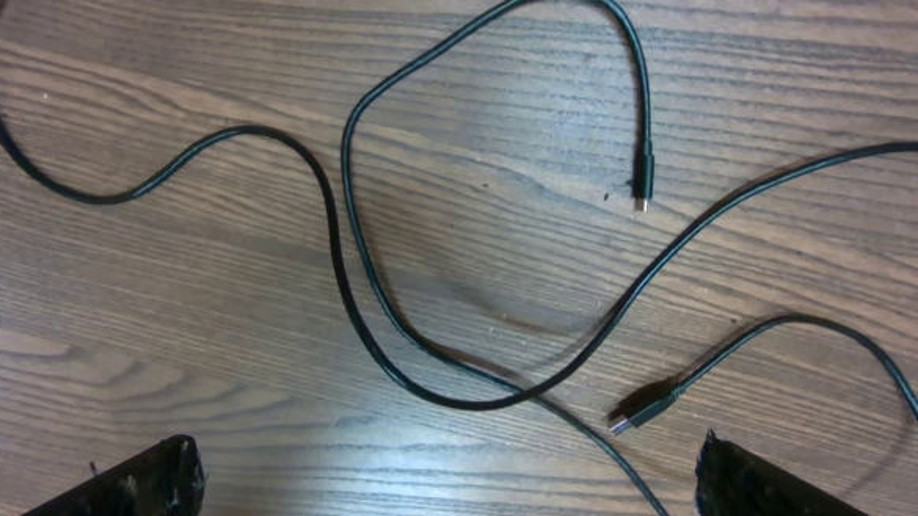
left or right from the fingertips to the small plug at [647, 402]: Right.
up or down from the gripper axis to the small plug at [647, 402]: Down.
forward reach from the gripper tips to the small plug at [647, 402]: 16.2 cm.
